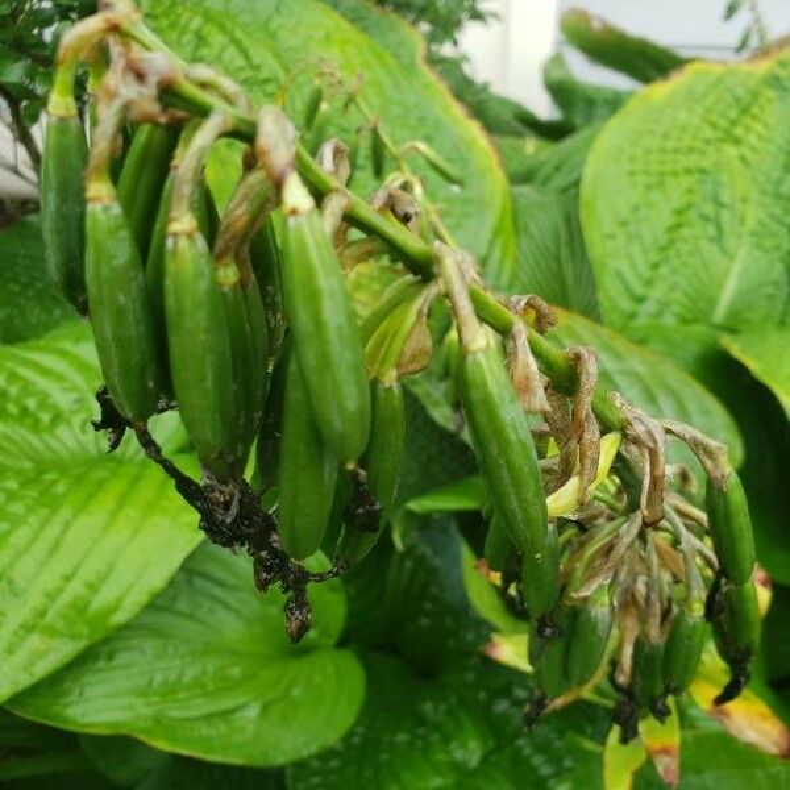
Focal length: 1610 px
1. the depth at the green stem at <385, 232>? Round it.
about 27 cm
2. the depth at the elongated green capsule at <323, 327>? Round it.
about 24 cm
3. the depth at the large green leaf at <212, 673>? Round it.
about 48 cm
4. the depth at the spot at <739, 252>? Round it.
about 66 cm
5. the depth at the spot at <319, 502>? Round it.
about 26 cm
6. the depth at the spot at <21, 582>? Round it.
about 43 cm
